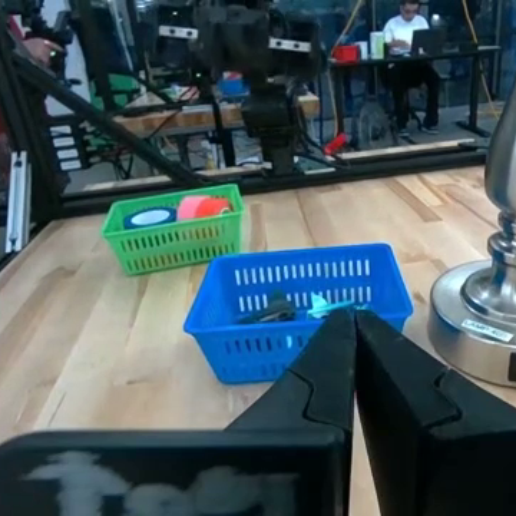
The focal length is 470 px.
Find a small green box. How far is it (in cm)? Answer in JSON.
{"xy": [178, 244], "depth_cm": 52.0}
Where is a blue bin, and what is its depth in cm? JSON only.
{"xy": [350, 273], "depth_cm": 40.7}
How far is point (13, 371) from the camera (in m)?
0.375
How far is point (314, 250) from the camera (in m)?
0.402
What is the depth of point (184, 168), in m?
0.720
